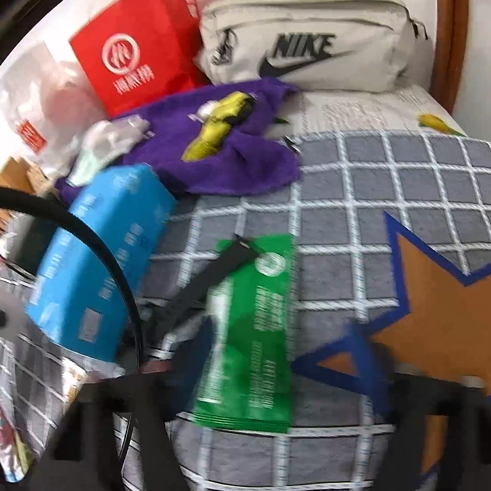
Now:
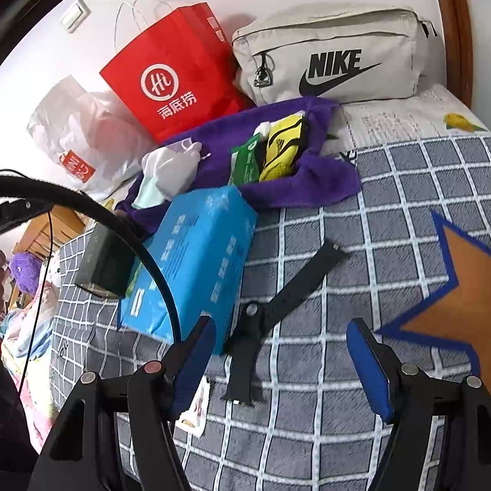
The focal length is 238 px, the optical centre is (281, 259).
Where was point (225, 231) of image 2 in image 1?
[125, 217]
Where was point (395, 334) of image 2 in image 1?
[310, 371]
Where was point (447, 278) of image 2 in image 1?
[395, 302]
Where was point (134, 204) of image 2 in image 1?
[68, 181]
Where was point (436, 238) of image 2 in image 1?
[386, 249]
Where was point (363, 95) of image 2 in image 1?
[329, 82]
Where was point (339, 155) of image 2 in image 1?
[281, 139]
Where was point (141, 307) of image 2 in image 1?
[41, 296]
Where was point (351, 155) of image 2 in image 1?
[295, 140]
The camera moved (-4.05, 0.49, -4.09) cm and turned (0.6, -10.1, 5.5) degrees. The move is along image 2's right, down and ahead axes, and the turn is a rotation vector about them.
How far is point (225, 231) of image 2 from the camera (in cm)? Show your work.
In image 1: (125, 217)
Lens distortion: too large to triangulate
Depth ≈ 20.8 cm
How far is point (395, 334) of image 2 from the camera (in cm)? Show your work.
In image 1: (310, 371)
Lens distortion: too large to triangulate
Depth ≈ 15.4 cm
